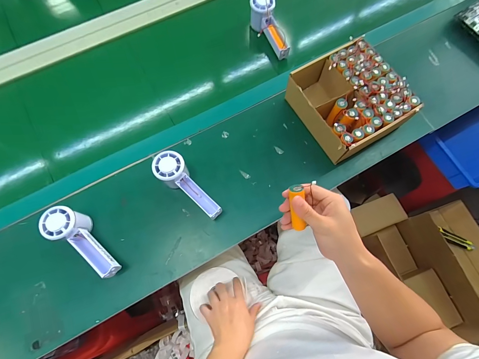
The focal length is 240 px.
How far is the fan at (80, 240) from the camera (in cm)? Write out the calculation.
Edges: (42, 213), (121, 268)
Real size ~ 17.1 cm
Apparent size = sqrt((121 - 42)**2 + (268 - 213)**2) = 96 px
Distance from the camera = focal length * real size / apparent size = 240 * 17.1 / 96 = 42.8 cm
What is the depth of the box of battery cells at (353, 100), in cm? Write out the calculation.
Edges: (314, 139), (404, 77)
Real size ~ 22.3 cm
Apparent size = sqrt((404 - 314)**2 + (139 - 77)**2) = 109 px
Distance from the camera = focal length * real size / apparent size = 240 * 22.3 / 109 = 49.1 cm
